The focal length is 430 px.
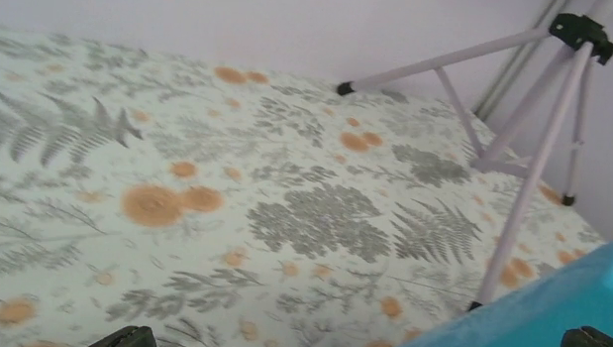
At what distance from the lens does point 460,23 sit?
70.1 cm

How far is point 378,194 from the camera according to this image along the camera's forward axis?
19.03 inches

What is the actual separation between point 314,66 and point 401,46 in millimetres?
152

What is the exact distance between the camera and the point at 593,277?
0.14 m

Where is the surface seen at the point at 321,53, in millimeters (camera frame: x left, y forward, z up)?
(-24, 640, 176)

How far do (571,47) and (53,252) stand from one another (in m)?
0.49

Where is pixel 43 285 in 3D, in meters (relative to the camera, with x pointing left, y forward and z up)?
(0.159, 0.273, -0.068)

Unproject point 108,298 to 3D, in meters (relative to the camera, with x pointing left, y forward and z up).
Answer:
(0.124, 0.280, -0.079)

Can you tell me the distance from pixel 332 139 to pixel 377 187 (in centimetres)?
9.2

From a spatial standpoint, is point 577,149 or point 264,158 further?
point 577,149

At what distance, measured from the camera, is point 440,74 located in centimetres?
55.3

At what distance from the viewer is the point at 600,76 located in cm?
67.0

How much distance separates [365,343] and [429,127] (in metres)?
0.45

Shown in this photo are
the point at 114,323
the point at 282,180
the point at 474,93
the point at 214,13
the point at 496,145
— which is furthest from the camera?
the point at 474,93

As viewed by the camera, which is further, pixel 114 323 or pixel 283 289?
pixel 283 289

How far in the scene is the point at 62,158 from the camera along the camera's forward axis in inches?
14.21

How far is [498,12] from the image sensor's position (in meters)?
0.72

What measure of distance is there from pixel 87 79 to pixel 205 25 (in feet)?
0.53

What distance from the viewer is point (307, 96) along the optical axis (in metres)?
0.61

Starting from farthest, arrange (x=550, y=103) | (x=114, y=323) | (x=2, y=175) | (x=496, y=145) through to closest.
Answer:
1. (x=550, y=103)
2. (x=496, y=145)
3. (x=2, y=175)
4. (x=114, y=323)

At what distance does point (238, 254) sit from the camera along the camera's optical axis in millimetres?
345

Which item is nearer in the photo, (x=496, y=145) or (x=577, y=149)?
(x=496, y=145)

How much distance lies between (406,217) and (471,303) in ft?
0.42
